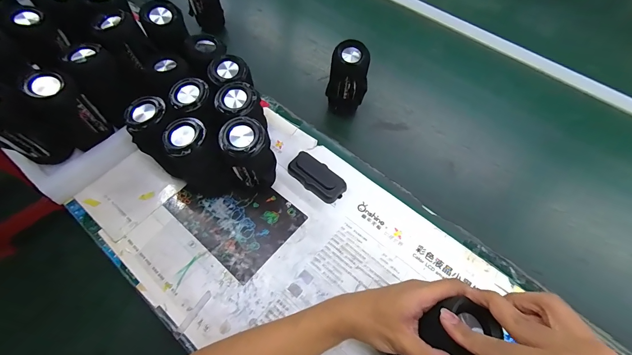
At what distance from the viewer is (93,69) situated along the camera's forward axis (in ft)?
1.503

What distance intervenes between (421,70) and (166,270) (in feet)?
2.385

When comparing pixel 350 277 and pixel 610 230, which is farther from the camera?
pixel 610 230

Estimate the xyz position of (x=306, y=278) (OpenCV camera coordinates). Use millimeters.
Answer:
(-14, 153, 460)

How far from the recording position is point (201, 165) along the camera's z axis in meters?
0.434

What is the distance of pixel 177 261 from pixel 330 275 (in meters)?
0.239

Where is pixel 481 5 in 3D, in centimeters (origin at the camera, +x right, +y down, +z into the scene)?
(60.3, -62.7, 110.8)

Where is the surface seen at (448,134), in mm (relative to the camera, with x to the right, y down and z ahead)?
(344, -113, 791)

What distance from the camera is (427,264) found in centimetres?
47.3

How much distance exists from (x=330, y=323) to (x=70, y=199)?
490mm

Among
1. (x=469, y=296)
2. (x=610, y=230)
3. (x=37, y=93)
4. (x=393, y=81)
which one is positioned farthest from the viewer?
(x=393, y=81)

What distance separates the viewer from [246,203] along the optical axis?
20.61 inches

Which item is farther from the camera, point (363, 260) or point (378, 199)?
point (378, 199)

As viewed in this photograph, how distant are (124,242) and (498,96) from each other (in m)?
0.843

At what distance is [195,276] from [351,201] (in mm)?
276

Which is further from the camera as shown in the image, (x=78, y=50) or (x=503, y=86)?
(x=503, y=86)

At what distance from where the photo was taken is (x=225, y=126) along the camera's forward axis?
417mm

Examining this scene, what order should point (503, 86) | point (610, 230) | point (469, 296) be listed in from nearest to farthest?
1. point (469, 296)
2. point (610, 230)
3. point (503, 86)

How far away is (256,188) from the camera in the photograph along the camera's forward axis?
1.742 feet

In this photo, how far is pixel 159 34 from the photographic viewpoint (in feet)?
1.622

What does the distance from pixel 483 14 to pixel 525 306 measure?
1.166m

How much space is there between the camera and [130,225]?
49.8cm

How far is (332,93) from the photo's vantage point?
0.587 m
